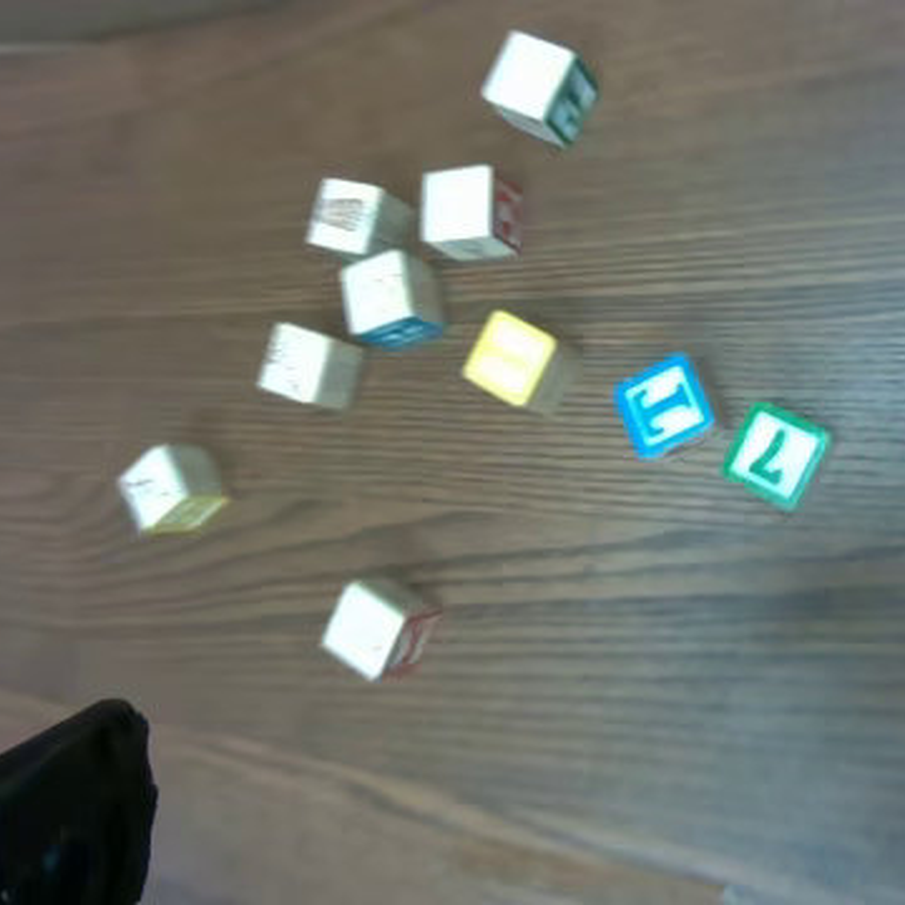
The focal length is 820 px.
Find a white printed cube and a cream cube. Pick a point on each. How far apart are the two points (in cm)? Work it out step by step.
White printed cube: pixel (468, 199), depth: about 33.4 cm
Cream cube: pixel (172, 491), depth: about 38.0 cm
Gap in the image plane: about 19.0 cm
Depth gap = 38.0 - 33.4 = 4.6 cm
Straight-line distance = sqrt(gap in the image plane^2 + depth gap^2) = sqrt(19.0^2 + 4.6^2) = 19.5 cm
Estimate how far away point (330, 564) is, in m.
0.38
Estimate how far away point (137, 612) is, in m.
0.42
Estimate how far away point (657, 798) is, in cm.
31.6
